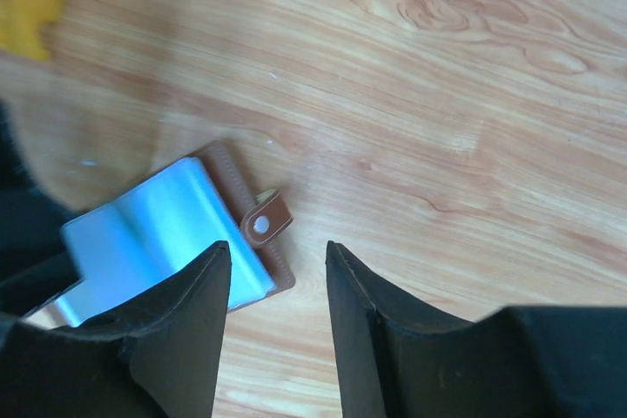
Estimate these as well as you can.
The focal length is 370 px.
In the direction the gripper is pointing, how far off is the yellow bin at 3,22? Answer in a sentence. Moving straight along its axis, the tool tip reaches the level of the yellow bin at 3,22 after 9.8 centimetres.
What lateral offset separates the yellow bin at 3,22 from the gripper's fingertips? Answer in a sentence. The left/right displacement of the yellow bin at 3,22 relative to the tool tip is 12.5 centimetres to the left.
